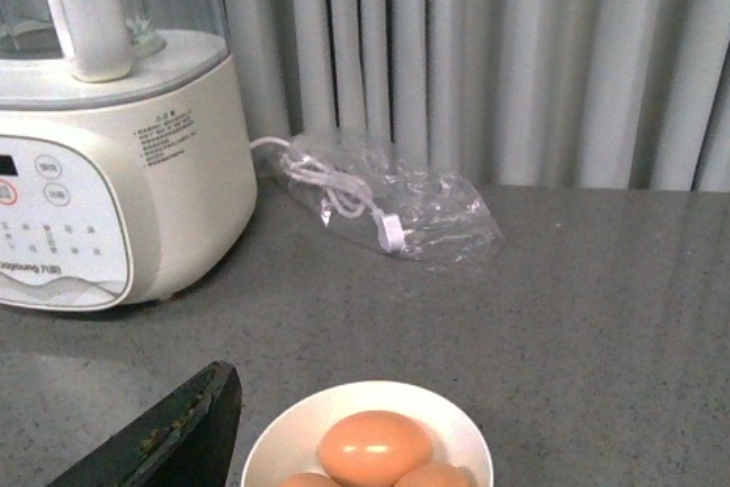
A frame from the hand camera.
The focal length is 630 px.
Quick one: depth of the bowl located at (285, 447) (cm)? About 32.1cm
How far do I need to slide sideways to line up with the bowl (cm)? 8.4cm to the left
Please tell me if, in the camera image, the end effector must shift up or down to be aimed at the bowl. Down
